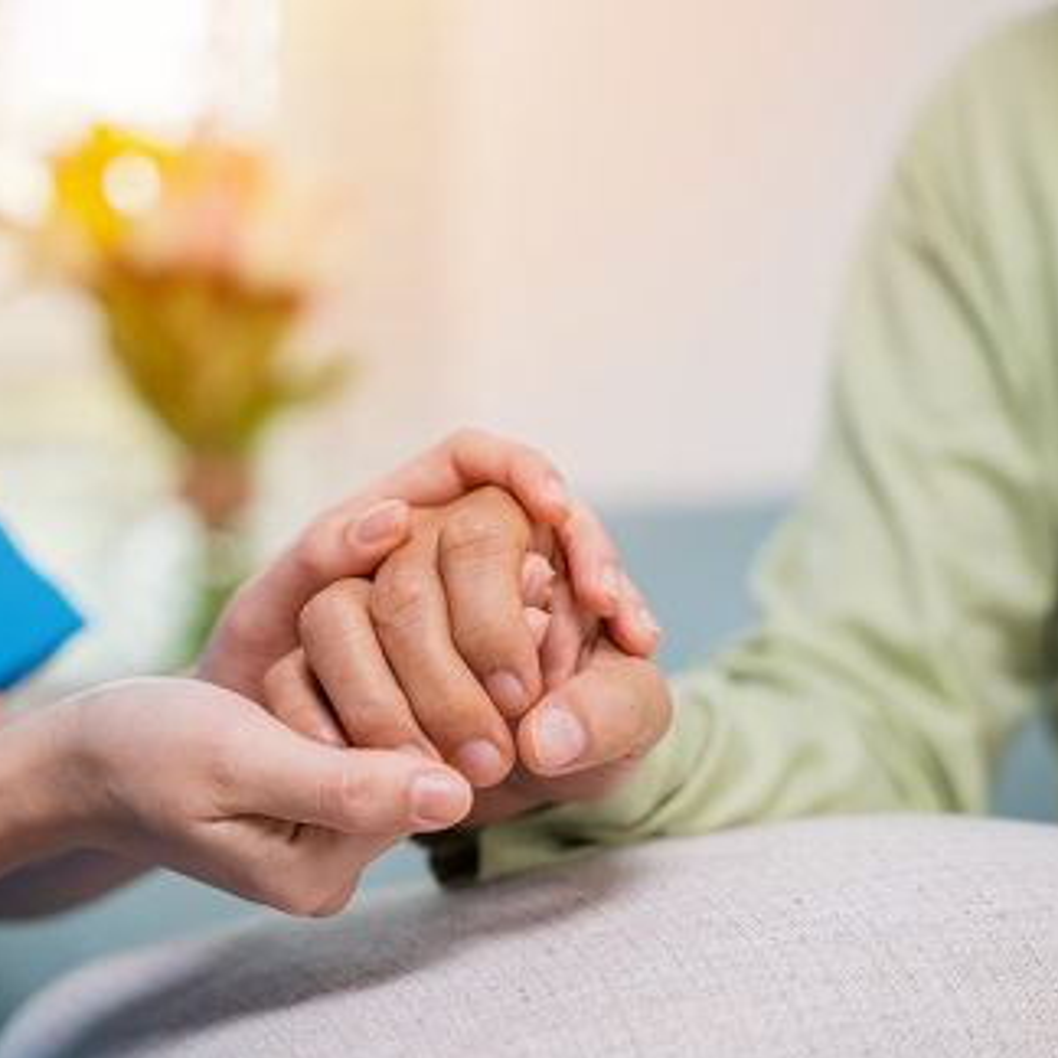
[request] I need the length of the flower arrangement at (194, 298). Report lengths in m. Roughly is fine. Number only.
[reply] 0.4
